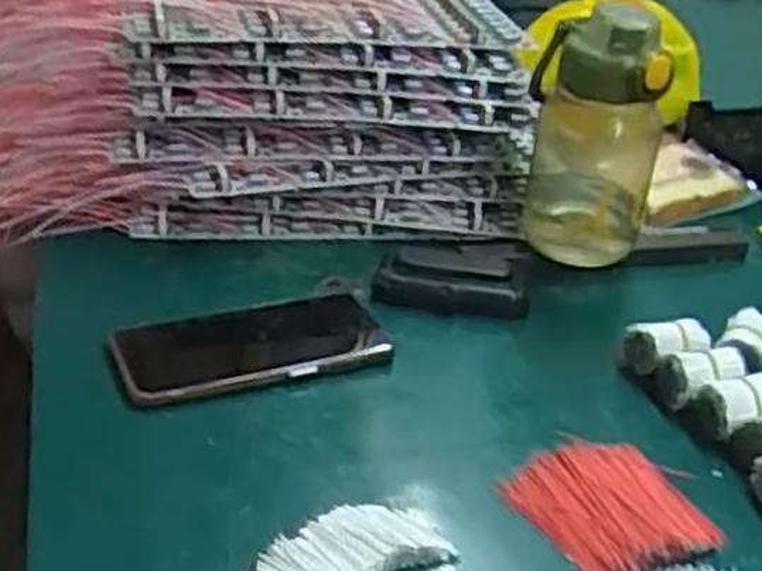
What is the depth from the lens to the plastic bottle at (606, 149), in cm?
69.5
